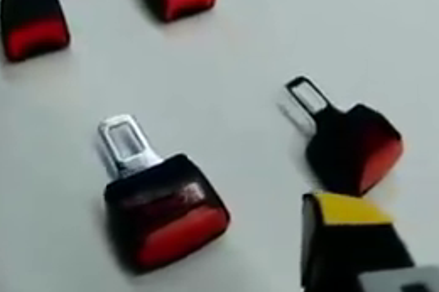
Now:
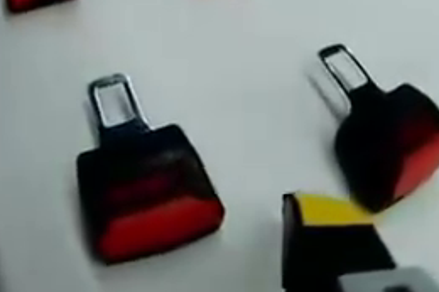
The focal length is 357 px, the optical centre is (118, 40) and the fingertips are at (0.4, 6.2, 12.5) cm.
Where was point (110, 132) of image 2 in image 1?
[125, 164]
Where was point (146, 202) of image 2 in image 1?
[167, 219]
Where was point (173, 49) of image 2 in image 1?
[161, 89]
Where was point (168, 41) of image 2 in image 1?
[155, 82]
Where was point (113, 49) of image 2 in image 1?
[107, 91]
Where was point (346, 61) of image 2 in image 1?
[309, 90]
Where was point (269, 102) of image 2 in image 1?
[246, 127]
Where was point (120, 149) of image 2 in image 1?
[139, 178]
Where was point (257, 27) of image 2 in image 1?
[230, 66]
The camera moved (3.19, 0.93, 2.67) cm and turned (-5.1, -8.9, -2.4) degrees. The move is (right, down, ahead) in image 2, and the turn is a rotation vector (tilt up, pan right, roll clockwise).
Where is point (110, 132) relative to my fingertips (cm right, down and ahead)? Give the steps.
In image 1: (125, 164)
Lens distortion: small
Corrected for the turn = (125, 164) rotated by (5.1, 8.9, 2.4) degrees = (176, 132)
Parallax in x = 176 − 110 = 66 px
Pixels from centre = 176 − 118 = 58 px
Depth = (focal length × move right − pixels from centre × move ahead) / parallax = (357 × 3.19 − 58 × 2.67) / 66 = (1138.83 − 154.86) / 66 = 983.97 / 66 = 14.9 cm
Right of the camera ≈ -0.3 cm
Down from the camera ≈ 4.0 cm
From the fingertips = (right, down, depth) − fingertips = (-0.3, 4.0, 14.9) − (0.4, 6.2, 12.5) = (-0.7, -2.2, 2.4) cm
Would the fingertips close on that exact spot? no
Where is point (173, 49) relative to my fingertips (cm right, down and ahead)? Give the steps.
In image 1: (161, 89)
Lens distortion: small
Corrected for the turn = (161, 89) rotated by (5.1, 8.9, 2.4) degrees = (217, 61)
Parallax in x = 217 − 173 = 44 px
Pixels from centre = 217 − 118 = 99 px
Depth = (focal length × move right − pixels from centre × move ahead) / parallax = (357 × 3.19 − 99 × 2.67) / 44 = (1138.83 − 264.33) / 44 = 874.5 / 44 = 19.9 cm
Right of the camera = (x − centre x) × depth / focal length = (173 − 118) × 19.9 / 357 = 3.1 cm
Down from the camera = (y − centre y) × depth / focal length = (49 − 40) × 19.9 / 357 = 0.5 cm
From the fingertips = (right, down, depth) − fingertips = (3.1, 0.5, 19.9) − (0.4, 6.2, 12.5) = (2.7, -5.7, 7.4) cm
Would the fingertips close on that exact spot? no
